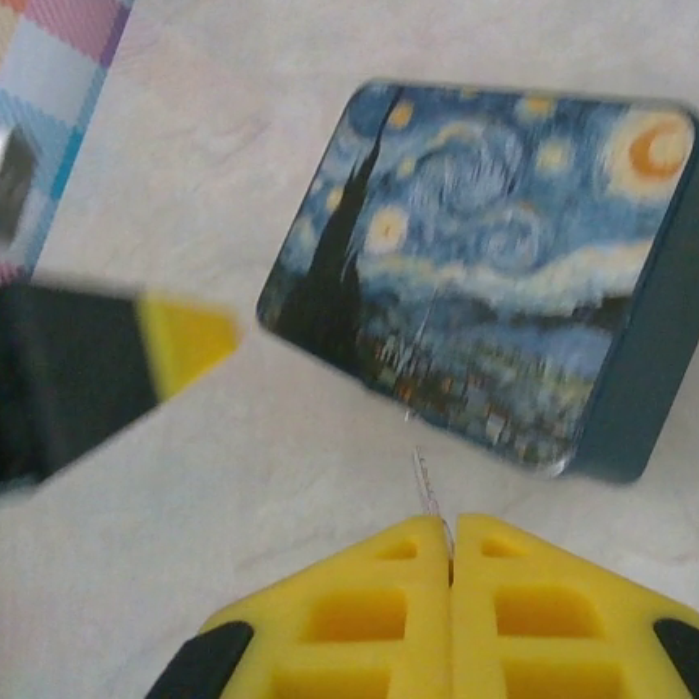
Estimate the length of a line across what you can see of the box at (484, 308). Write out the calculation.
True span ≈ 12.7 cm
Endpoints: (434, 423), (577, 96)
Span in the image = sqrt((577 - 434)^2 + (423 - 96)^2) = 357 px
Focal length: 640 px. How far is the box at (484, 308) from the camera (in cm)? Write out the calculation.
Distance from the camera = focal length * true span / span in the image = 640 * 12.7 / 357 = 22.8 cm
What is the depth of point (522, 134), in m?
0.24
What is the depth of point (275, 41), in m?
0.51
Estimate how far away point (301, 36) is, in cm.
49.0
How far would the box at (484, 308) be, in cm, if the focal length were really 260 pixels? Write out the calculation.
Distance from the camera = focal length * true span / span in the image = 260 * 12.7 / 357 = 9.2 cm
